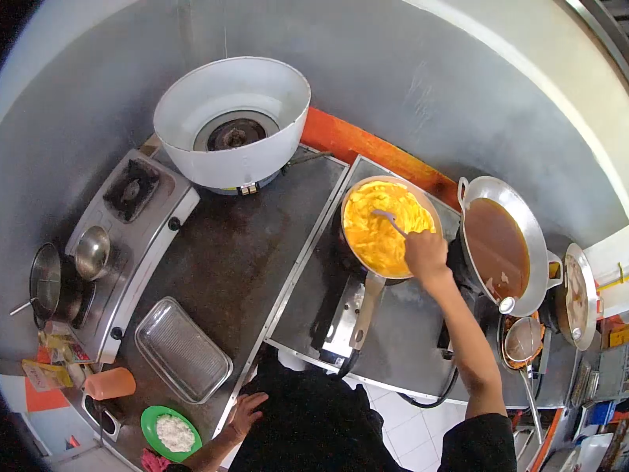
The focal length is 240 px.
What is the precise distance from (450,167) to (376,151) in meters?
0.350

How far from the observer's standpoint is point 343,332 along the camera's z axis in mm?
637

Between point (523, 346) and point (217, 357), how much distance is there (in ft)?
3.385

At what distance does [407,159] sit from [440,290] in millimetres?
805

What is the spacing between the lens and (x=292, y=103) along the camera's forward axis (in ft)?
2.633

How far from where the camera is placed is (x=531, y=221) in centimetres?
67.3

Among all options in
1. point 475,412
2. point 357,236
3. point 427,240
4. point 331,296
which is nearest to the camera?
point 475,412

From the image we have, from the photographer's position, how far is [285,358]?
25.53 inches

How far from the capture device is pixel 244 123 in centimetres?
81.1

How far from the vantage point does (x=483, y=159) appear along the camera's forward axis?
83.1 cm

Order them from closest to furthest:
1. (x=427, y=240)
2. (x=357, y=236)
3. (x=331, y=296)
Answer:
(x=427, y=240) < (x=357, y=236) < (x=331, y=296)

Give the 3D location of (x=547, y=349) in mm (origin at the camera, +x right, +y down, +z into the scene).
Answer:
(1108, 572, 654)

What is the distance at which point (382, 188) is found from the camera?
2.216 ft

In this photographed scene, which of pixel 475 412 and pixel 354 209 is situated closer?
pixel 475 412

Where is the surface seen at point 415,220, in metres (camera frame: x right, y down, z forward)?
(0.295, -0.045, 0.669)

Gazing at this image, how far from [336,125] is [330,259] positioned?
65.6 cm

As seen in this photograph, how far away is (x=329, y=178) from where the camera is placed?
2.991ft

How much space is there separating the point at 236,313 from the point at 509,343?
0.951m

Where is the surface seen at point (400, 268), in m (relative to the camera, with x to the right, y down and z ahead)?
(0.229, 0.087, 0.619)

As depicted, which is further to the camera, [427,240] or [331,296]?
[331,296]

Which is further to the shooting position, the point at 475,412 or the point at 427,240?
the point at 427,240

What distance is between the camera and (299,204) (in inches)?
33.39

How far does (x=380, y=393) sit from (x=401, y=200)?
4.346ft
